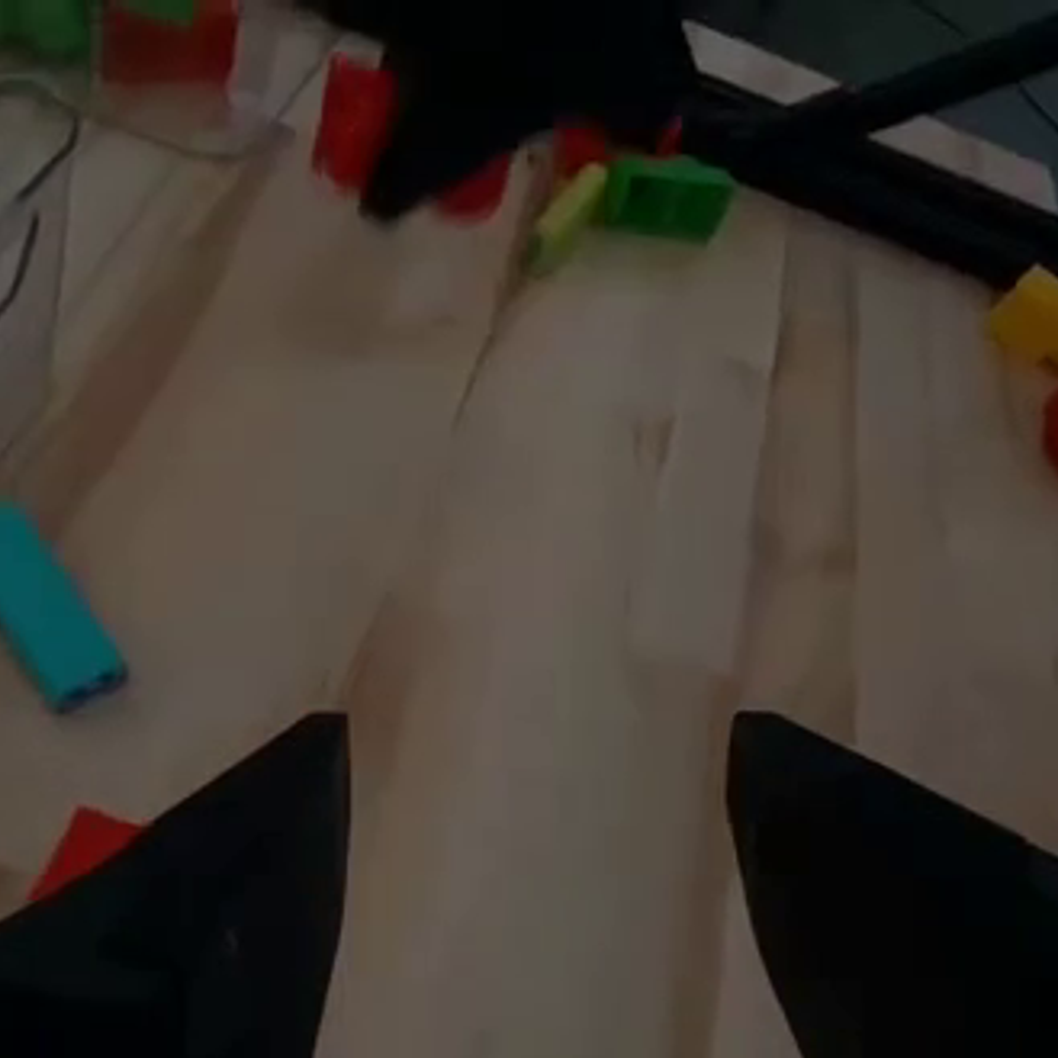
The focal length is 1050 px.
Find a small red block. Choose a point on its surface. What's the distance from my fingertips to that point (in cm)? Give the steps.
Where the fingertips would meet: pixel (553, 770), depth ≈ 11.0 cm
Small red block: pixel (355, 127), depth ≈ 32.2 cm
Ahead = object depth - fingertip depth = 32.2 - 11.0 = 21.2 cm
Right of the fingertips ≈ -4.2 cm
Down from the fingertips ≈ -16.2 cm
Straight-line distance = √(ahead² + right² + down²) = √(21.2² + (-4.2)² + (-16.2)²) = 27.0 cm
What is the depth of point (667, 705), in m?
0.382
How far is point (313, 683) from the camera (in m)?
0.350
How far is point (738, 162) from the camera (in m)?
0.609
